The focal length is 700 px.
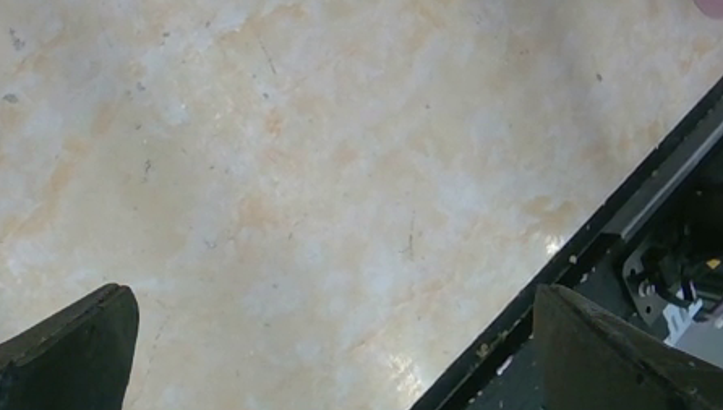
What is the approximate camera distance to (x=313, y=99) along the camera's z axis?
1.273 feet

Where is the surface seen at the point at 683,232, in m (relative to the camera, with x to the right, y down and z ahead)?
(0.259, 0.022, 0.575)

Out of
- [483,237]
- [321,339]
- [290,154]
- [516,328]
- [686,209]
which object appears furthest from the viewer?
[686,209]

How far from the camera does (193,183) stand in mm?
356

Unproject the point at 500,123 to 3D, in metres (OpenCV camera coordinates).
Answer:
(0.091, -0.054, 0.468)

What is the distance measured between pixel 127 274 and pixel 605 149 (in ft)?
1.184

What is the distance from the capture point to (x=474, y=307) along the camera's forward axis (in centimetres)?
47.8

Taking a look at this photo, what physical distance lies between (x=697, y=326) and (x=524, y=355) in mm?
213

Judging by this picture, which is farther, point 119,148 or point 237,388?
point 237,388

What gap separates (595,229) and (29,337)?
1.611ft

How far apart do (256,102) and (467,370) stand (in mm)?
243

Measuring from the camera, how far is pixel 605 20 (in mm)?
512

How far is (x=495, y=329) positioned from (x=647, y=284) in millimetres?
153

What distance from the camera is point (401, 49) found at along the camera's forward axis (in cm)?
41.7

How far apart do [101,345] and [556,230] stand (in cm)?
43.1

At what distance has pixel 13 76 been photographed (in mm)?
303

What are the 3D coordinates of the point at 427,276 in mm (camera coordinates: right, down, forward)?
(41, 46, 451)

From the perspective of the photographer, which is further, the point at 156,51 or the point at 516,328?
the point at 516,328

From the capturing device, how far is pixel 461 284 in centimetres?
46.7

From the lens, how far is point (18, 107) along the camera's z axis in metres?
0.305

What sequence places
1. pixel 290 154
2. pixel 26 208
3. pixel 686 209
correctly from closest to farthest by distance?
pixel 26 208
pixel 290 154
pixel 686 209

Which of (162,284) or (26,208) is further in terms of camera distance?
(162,284)

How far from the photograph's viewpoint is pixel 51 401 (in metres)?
0.104
